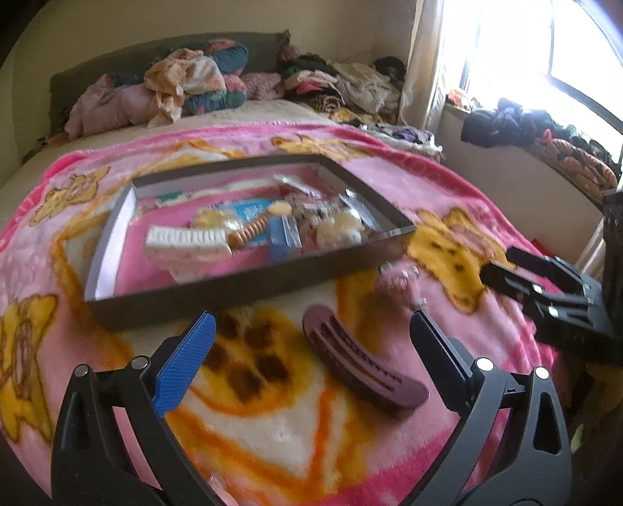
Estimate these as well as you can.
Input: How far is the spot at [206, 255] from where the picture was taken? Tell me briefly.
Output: Approximately 0.181 m.
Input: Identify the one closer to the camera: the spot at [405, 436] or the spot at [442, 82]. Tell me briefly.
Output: The spot at [405, 436].
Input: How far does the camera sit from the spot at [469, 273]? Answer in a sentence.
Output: Its depth is about 0.232 m.
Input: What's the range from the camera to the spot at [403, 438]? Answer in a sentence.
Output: That's 0.113 m.
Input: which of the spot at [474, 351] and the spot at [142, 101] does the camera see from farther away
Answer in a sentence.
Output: It's the spot at [142, 101].
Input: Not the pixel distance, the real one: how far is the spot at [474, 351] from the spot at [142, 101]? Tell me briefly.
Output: Straight line: 1.354 m.
